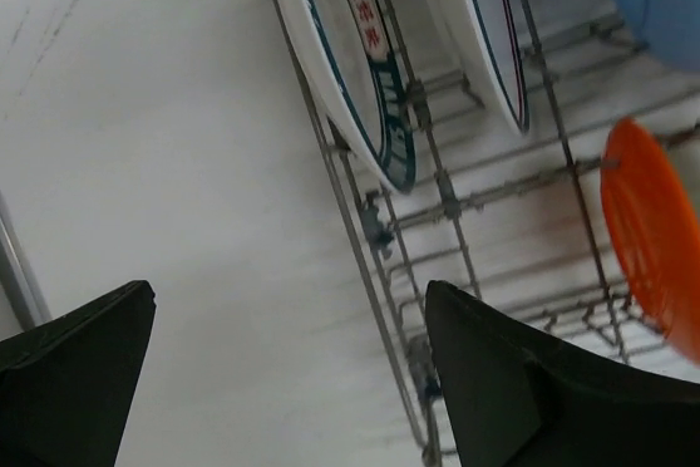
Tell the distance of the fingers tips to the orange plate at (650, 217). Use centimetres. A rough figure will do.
About 23 cm

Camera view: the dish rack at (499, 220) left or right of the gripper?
Right

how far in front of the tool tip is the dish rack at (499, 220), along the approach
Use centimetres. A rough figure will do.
About 18 cm

